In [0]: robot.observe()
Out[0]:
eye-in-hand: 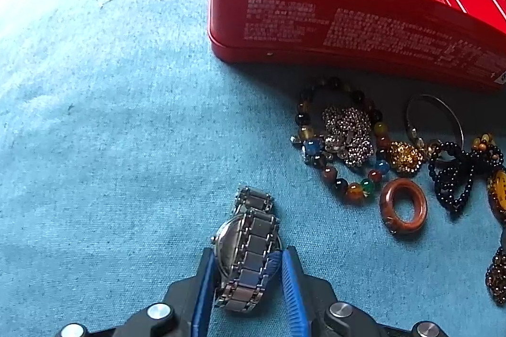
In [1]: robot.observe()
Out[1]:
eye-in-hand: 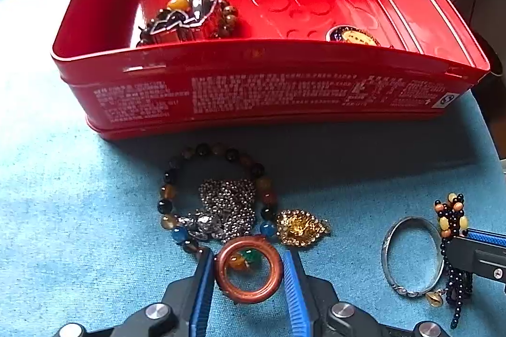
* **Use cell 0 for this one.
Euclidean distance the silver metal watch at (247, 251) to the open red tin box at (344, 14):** 0.121m
